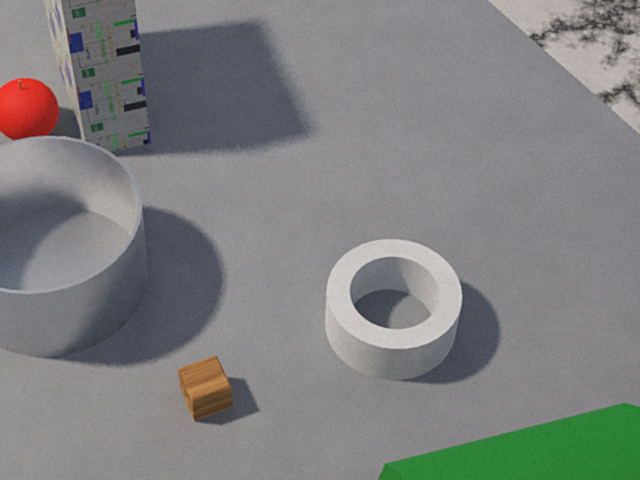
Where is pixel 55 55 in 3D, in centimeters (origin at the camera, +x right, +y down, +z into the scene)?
(-27.1, -18.9, 130.5)

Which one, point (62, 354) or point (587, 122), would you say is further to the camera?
point (587, 122)

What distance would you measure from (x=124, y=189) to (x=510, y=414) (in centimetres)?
38.4

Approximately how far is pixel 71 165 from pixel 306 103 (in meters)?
0.261

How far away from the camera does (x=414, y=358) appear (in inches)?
41.55

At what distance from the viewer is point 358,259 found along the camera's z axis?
109.6 cm

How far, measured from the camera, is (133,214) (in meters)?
1.124

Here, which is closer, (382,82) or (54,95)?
(54,95)

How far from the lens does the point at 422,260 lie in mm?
1097

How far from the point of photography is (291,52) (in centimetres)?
132.2

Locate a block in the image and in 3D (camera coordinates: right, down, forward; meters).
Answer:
(205, 387), at (-0.092, 0.119, 1.029)

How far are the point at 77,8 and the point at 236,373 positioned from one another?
0.337 meters

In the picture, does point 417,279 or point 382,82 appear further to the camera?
point 382,82

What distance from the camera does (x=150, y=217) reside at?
1.180 metres

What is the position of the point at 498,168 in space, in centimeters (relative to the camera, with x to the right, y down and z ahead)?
(17.2, -6.9, 122.9)

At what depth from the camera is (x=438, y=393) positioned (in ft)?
3.513

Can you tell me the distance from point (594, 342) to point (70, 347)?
451 millimetres

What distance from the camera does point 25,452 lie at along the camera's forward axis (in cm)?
102.6
